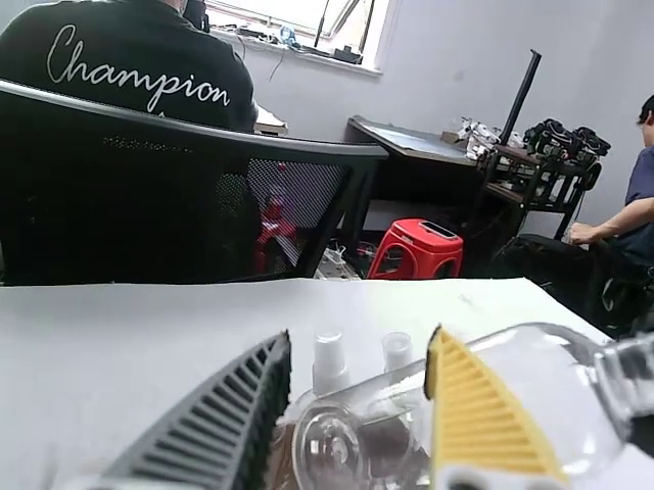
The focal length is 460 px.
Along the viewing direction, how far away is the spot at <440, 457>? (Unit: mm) 88
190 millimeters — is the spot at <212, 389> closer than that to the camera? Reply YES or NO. YES
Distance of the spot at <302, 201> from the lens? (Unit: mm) 645
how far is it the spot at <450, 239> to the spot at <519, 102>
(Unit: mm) 841
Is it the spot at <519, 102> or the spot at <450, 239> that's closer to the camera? spot at <450, 239>
